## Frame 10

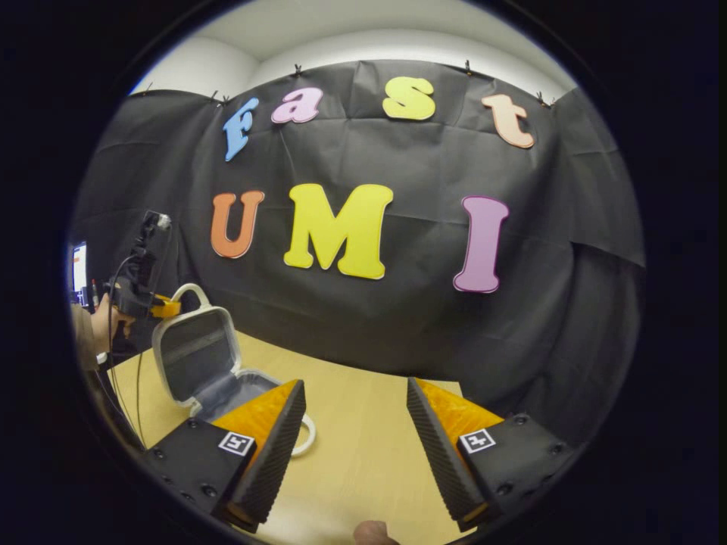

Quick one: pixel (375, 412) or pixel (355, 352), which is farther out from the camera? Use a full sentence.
From the camera's viewpoint, the farther of pixel (355, 352) and pixel (375, 412) is pixel (355, 352).
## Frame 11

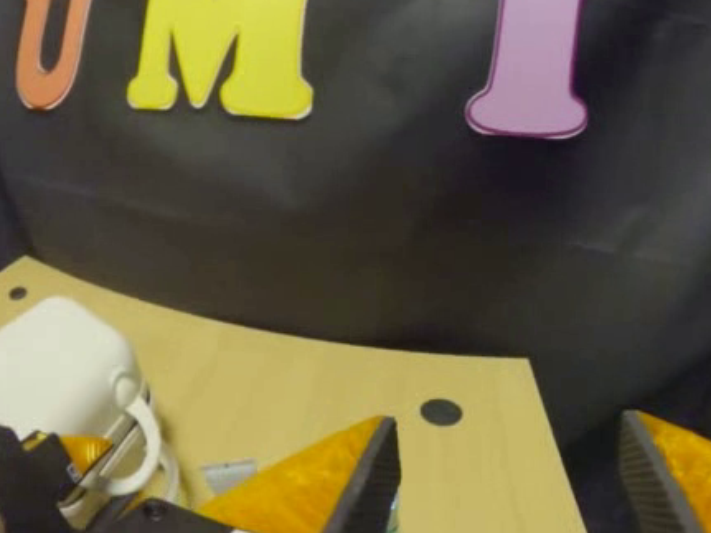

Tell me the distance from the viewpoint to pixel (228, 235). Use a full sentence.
From the viewpoint of this photo, pixel (228, 235) is 0.786m away.
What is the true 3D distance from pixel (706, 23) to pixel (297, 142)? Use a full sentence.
Going straight from pixel (706, 23) to pixel (297, 142) covers 0.607m.
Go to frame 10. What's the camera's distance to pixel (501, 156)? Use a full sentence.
In camera coordinates, pixel (501, 156) has a depth of 0.632m.
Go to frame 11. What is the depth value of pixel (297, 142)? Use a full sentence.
The range from the camera to pixel (297, 142) is 0.708m.
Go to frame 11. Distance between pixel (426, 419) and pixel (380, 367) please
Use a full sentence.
Going straight from pixel (426, 419) to pixel (380, 367) covers 0.138m.
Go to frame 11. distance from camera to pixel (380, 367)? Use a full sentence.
The picture puts pixel (380, 367) at a depth of 0.779m.
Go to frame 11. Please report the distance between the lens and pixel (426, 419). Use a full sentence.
The estimated depth of pixel (426, 419) from the camera is 0.663m.
